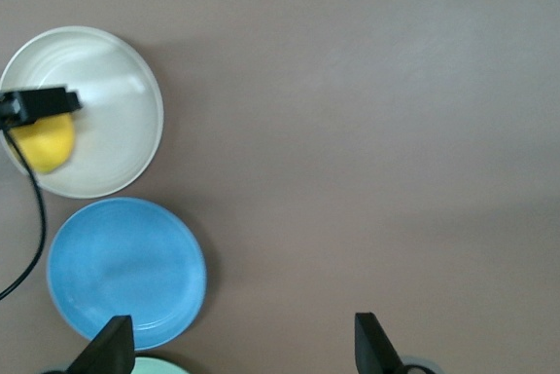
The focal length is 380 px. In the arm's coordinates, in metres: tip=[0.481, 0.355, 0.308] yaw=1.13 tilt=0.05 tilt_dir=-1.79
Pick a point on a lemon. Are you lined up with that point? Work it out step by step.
Lemon: pixel (47, 144)
Going straight down, the gripper lands at: (271, 197)
Gap right in the picture ≈ -0.249 m
Gap up in the picture ≈ 0.071 m
Picture right, in the arm's axes = (cos(yaw), sin(yaw)) = (cos(1.13), sin(1.13)) = (0.427, 0.904)
Picture up, in the arm's axes = (-sin(yaw), cos(yaw)) = (-0.904, 0.427)
Move = gap right × picture right + gap up × picture up = -0.249 × (0.427, 0.904) + 0.071 × (-0.904, 0.427) = (-0.171, -0.195) m
New position = tip + move = (0.481, 0.355) + (-0.171, -0.195) = (0.310, 0.160) m
Distance to move = √((-0.171)² + (-0.195)²) = 0.259 m
Lined up (within 0.02 m)? 0.259 ≥ 0.02, so no
